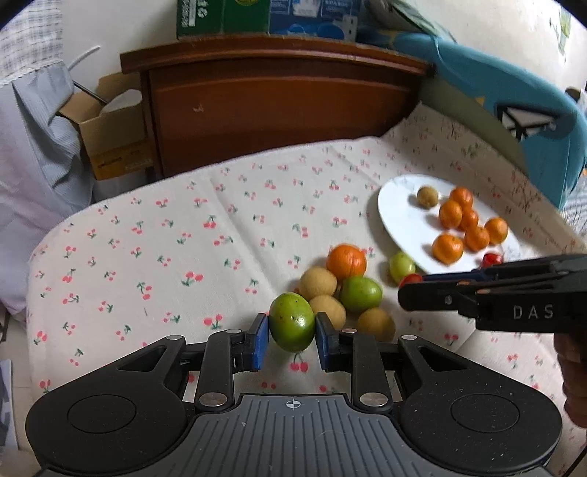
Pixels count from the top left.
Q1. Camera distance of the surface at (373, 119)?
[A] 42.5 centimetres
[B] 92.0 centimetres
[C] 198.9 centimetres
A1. A

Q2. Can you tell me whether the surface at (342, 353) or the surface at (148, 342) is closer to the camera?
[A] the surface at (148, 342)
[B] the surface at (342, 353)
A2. B

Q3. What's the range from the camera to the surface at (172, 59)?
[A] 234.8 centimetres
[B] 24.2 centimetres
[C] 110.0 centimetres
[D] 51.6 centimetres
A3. B

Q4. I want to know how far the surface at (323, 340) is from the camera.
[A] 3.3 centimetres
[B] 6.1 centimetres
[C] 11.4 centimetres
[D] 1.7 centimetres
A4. C

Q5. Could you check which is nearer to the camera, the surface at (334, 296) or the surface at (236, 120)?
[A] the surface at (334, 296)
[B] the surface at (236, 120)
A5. A

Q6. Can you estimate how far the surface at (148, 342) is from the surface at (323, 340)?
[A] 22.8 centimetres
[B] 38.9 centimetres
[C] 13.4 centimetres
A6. C

